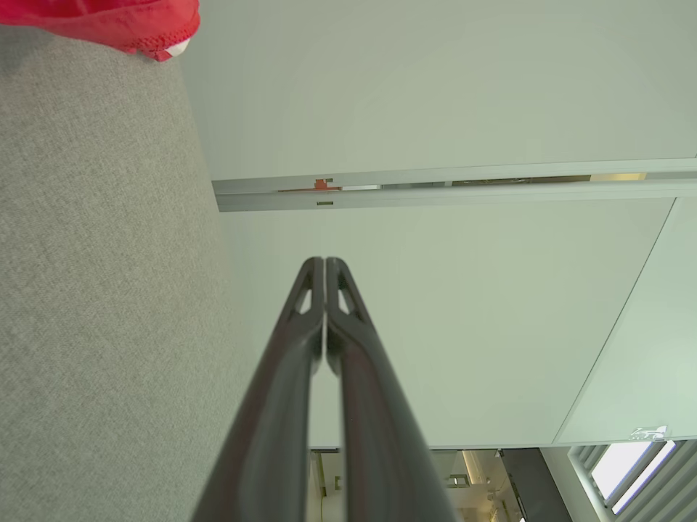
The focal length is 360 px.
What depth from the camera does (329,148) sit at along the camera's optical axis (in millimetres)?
679

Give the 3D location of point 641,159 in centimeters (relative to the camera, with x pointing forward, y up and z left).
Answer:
(69.4, 19.3, -55.1)

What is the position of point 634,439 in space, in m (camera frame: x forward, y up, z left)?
(1.219, -0.585, -0.934)

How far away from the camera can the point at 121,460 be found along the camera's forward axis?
21.5 centimetres

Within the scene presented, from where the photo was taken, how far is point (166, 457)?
268 millimetres

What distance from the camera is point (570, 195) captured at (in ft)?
2.42

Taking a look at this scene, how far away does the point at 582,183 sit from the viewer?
2.363ft

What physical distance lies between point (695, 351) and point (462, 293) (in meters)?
0.68

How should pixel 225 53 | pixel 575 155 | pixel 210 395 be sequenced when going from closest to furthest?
pixel 210 395
pixel 225 53
pixel 575 155

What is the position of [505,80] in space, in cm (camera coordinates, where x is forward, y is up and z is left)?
(61.6, 31.2, -26.9)

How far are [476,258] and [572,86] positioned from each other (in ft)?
1.21

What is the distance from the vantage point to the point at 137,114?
0.23 meters

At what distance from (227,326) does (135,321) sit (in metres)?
0.20

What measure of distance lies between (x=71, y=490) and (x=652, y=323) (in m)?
1.20

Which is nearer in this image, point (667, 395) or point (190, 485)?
point (190, 485)

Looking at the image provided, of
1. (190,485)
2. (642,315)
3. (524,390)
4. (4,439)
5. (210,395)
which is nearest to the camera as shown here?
(4,439)

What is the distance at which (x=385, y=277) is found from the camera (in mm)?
850

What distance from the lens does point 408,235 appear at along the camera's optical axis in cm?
78.9

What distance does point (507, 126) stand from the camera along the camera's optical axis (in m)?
0.66

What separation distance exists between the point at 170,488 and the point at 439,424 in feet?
3.43

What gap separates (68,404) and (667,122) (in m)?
0.93

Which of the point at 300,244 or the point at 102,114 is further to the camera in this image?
the point at 300,244

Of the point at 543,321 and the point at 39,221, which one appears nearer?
the point at 39,221
